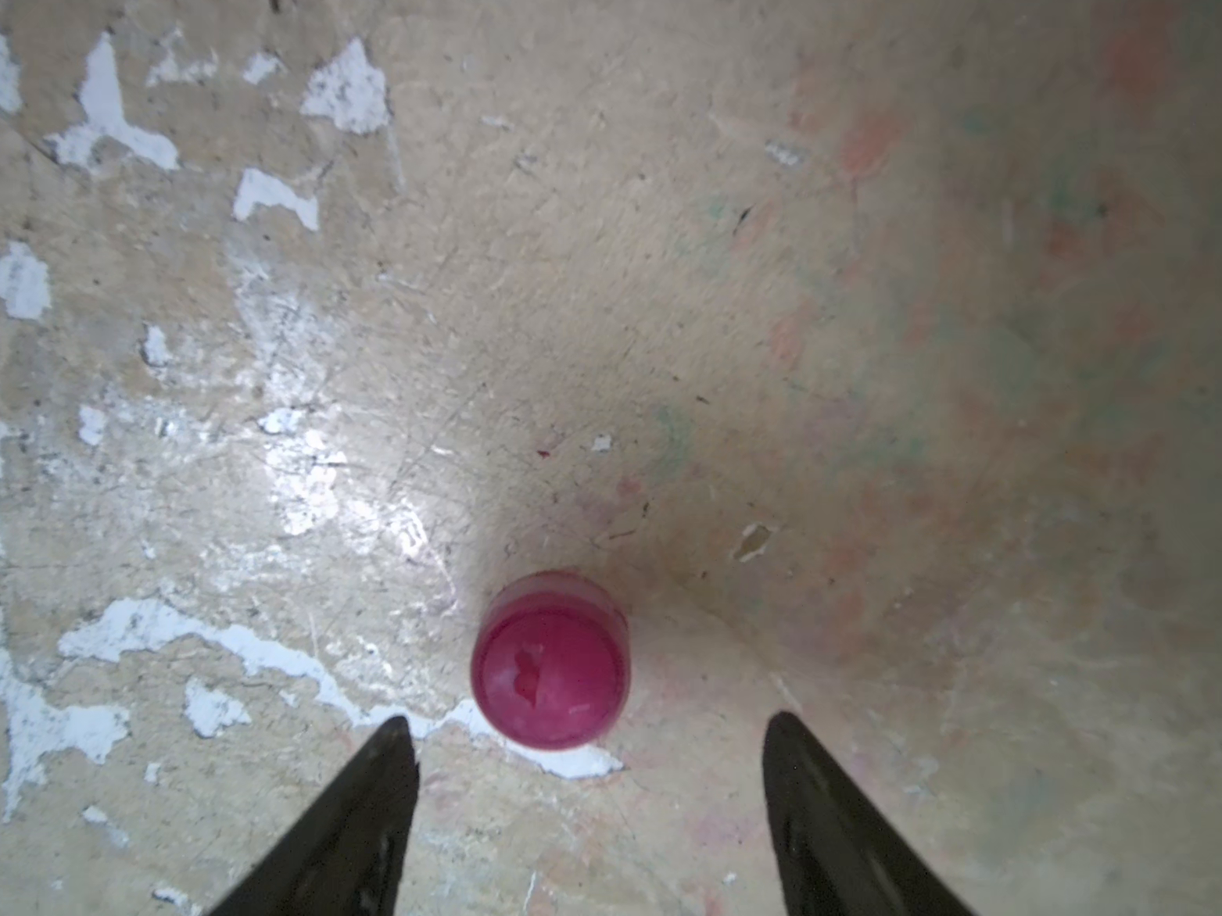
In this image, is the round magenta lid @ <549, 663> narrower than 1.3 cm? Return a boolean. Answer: False
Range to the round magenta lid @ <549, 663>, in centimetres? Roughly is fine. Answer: 11 cm.
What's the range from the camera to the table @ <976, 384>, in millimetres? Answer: 105 mm.
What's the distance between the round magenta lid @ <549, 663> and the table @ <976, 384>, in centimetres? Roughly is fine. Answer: 10 cm.
